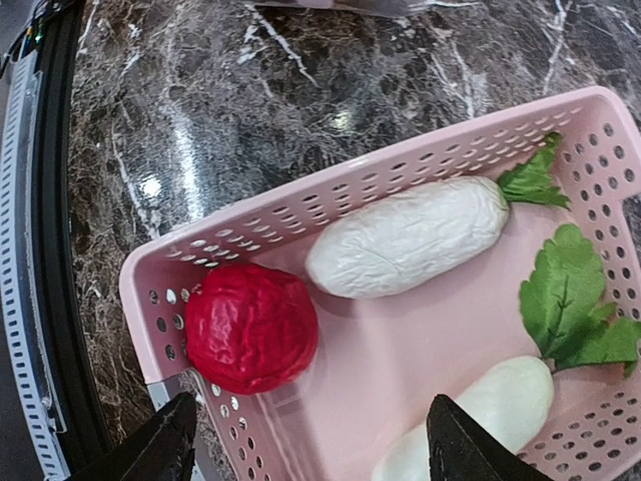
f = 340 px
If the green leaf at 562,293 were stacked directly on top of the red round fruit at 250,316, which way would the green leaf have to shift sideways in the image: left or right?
left
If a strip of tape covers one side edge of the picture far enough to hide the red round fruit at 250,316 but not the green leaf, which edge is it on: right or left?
left
